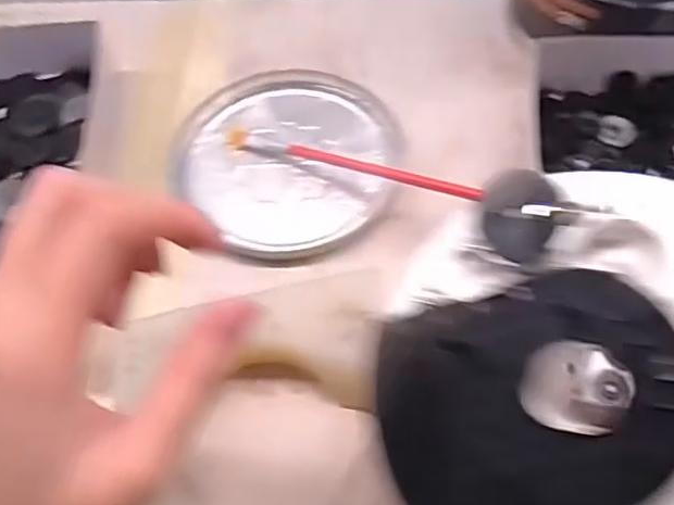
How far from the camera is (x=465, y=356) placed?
0.196 meters

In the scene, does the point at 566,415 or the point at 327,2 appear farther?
the point at 327,2

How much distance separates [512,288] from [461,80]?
0.234 metres

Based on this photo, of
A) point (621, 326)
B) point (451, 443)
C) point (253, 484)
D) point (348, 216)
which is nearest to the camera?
point (621, 326)

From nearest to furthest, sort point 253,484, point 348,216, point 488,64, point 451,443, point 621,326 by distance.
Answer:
point 621,326, point 451,443, point 253,484, point 348,216, point 488,64

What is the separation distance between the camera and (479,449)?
0.620 ft

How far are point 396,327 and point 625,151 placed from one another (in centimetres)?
21.5

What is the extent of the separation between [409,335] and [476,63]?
250 mm

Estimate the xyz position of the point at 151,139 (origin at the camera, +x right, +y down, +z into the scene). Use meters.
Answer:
(-0.111, -0.068, 0.372)

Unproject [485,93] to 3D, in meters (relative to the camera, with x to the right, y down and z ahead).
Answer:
(0.090, -0.098, 0.386)

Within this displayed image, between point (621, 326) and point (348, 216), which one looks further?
point (348, 216)

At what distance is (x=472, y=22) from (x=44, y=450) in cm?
36.4

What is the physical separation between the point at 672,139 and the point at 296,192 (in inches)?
8.35

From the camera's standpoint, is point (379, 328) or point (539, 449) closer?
point (539, 449)

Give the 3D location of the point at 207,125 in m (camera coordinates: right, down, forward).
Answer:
(-0.078, -0.076, 0.373)

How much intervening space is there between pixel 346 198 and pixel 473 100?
10.5cm

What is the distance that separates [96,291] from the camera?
5.99 inches

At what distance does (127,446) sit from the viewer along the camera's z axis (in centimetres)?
16.0

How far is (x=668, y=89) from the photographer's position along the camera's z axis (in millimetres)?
362

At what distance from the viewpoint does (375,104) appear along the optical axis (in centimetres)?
38.0

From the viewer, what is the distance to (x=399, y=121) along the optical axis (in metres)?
0.375

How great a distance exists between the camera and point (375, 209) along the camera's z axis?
34.2 cm

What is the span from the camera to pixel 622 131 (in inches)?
13.90
